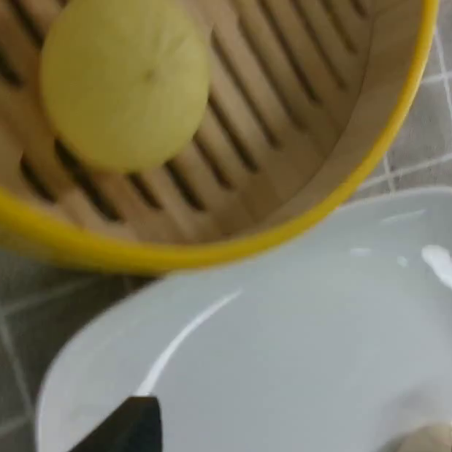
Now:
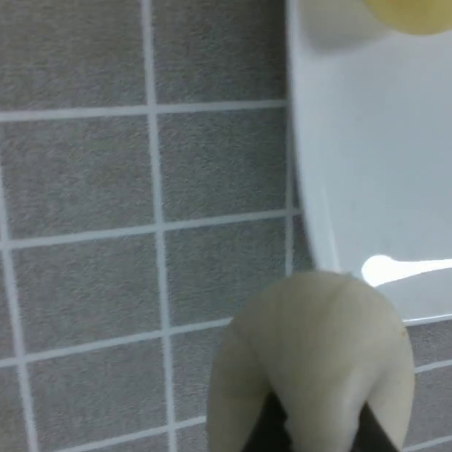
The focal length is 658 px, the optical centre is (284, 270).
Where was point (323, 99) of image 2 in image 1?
out of view
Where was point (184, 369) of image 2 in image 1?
out of view
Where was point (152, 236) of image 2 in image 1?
out of view
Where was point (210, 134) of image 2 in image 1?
out of view
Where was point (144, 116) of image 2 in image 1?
out of view
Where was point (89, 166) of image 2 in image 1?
out of view
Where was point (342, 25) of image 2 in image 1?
out of view
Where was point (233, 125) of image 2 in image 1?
out of view
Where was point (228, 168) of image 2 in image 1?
out of view
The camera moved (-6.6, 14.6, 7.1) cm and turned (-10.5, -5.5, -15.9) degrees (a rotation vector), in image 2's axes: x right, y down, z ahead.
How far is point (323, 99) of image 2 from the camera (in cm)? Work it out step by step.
Match in image 1: out of view, so can't triangulate
Estimated depth ≈ 21.8 cm
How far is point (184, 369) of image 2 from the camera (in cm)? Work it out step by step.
Match in image 1: out of view, so can't triangulate
Estimated depth ≈ 25.0 cm
